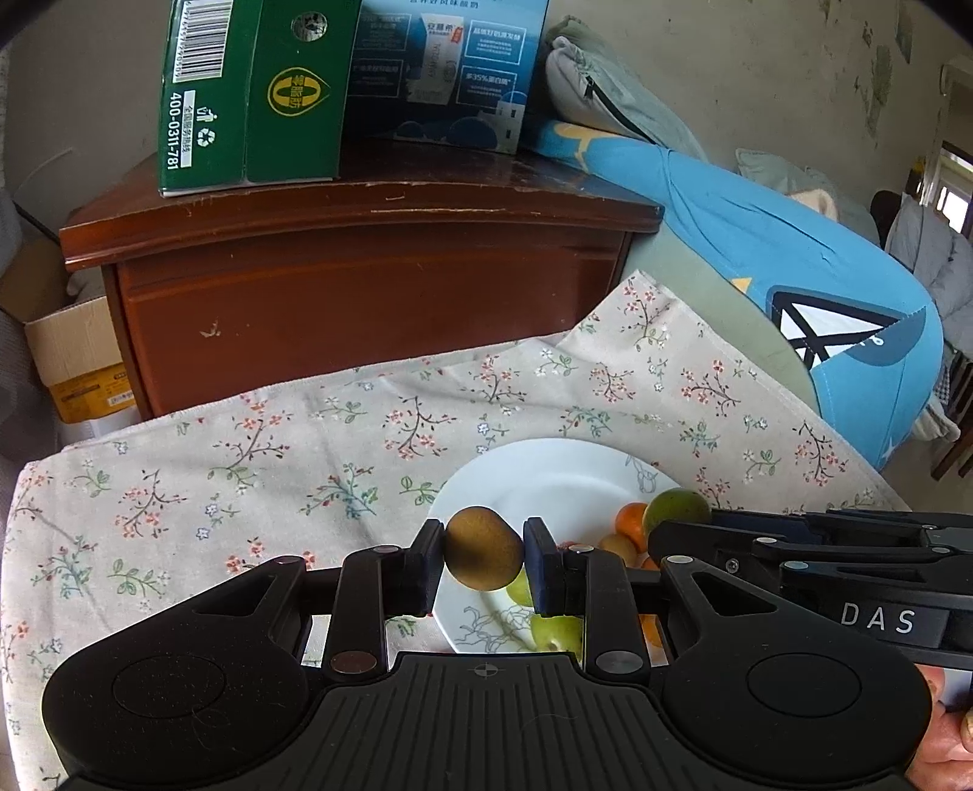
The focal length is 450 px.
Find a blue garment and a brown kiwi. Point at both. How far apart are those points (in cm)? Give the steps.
Blue garment: pixel (791, 263), depth ≈ 29.4 cm
Brown kiwi: pixel (482, 548), depth ≈ 14.6 cm
Difference in the image plane ≈ 30.3 cm
Depth difference = 29.4 - 14.6 = 14.8 cm
Distance = √(difference in the image plane² + depth difference²) = √(30.3² + 14.8²) = 33.7 cm
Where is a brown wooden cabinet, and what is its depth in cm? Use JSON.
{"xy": [365, 286], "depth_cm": 31.6}
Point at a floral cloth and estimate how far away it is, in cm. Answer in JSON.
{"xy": [274, 462], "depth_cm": 28.8}
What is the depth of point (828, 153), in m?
1.025
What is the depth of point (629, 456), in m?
0.337
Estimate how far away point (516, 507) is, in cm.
29.5
